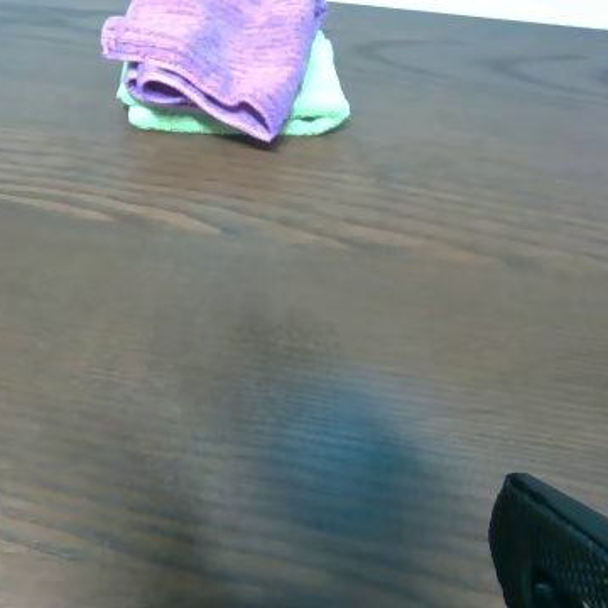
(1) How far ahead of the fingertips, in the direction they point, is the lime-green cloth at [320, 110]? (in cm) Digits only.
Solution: 31.5
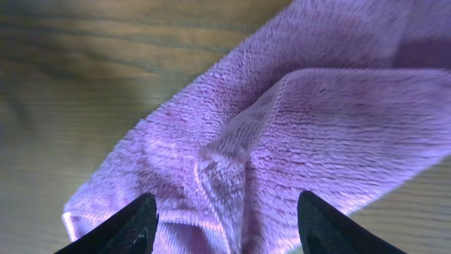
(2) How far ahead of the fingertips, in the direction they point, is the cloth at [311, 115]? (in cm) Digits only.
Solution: 5.4
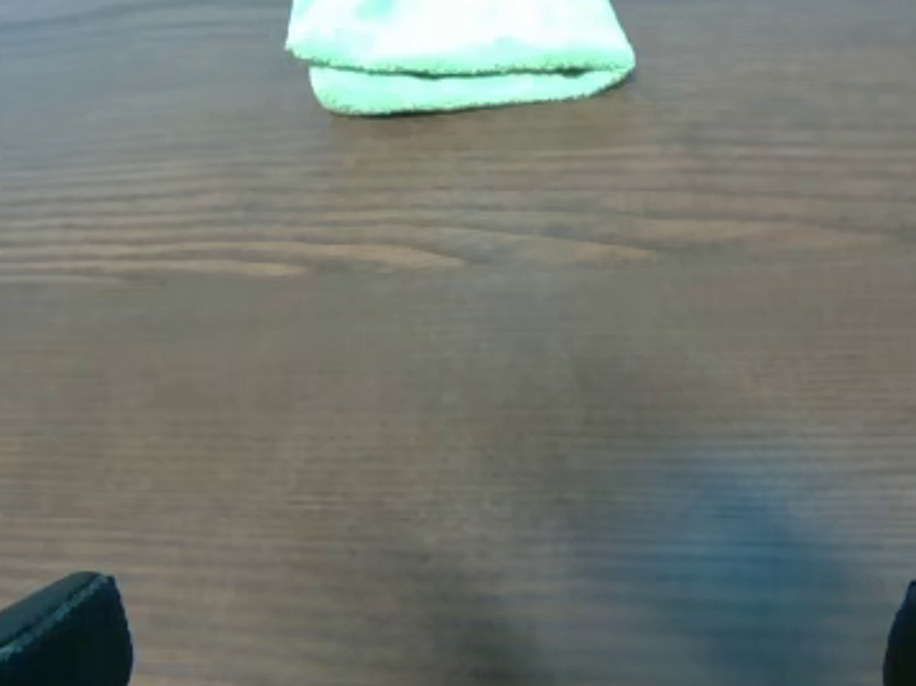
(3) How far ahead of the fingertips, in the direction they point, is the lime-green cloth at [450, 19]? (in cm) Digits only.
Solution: 32.8
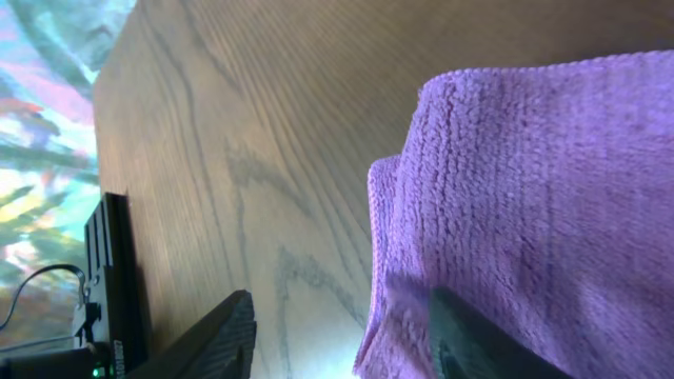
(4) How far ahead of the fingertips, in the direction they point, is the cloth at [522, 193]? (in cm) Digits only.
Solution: 2.3
